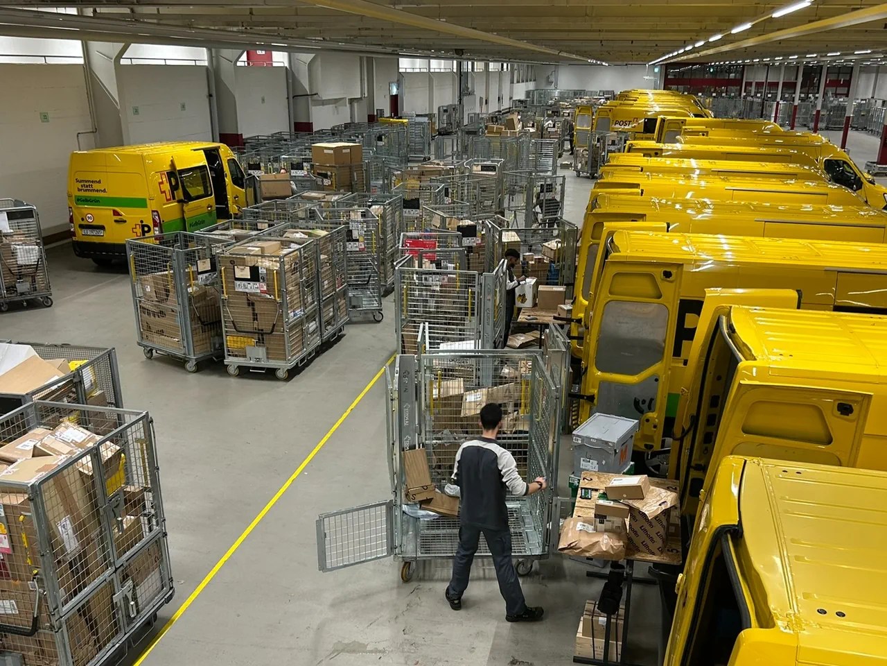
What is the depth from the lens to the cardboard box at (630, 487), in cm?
473.8
